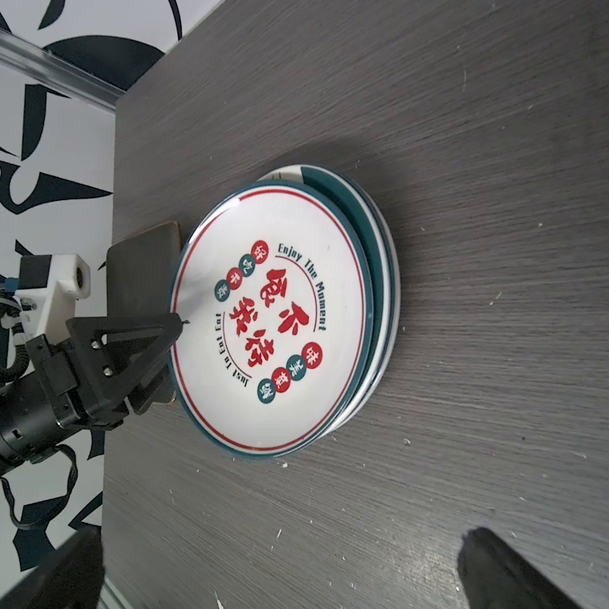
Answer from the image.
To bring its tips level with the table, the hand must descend 0.173 m.
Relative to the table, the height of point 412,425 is 0.000 m.
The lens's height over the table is 0.241 m.
